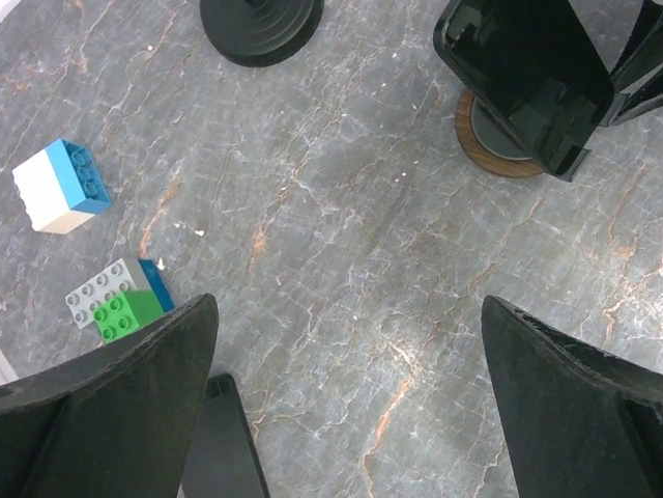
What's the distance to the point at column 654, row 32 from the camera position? approx. 23.6 centimeters
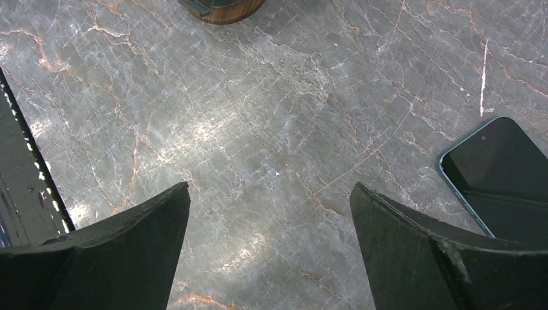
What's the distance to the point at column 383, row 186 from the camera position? approx. 23.8 centimeters
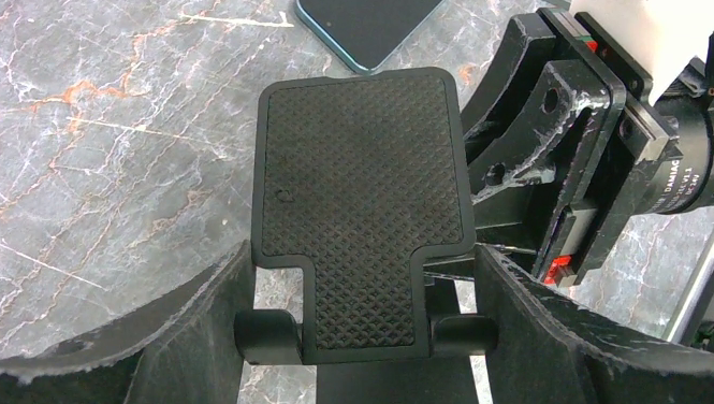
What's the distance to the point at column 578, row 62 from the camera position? approx. 14.6 centimeters
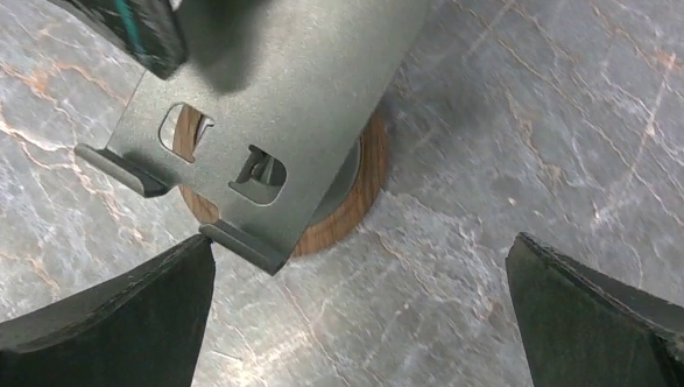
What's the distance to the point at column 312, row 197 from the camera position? approx. 14.8 centimeters
